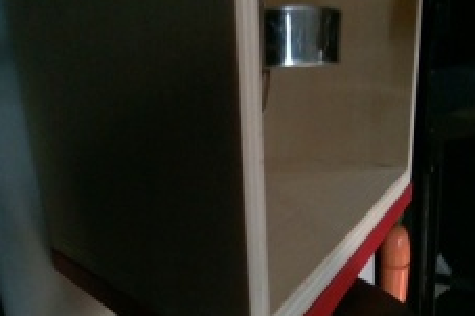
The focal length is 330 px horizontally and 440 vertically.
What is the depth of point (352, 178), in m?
0.107
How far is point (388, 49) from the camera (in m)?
0.103
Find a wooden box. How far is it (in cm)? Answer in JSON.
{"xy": [222, 224], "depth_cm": 5.6}
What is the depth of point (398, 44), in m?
0.101
